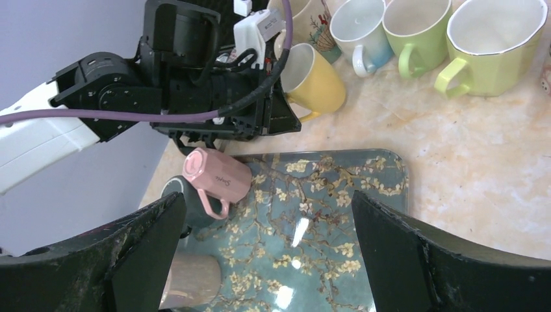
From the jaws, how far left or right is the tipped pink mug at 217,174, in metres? left by 0.093 metres
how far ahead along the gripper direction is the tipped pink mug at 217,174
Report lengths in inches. around 8.2 inches
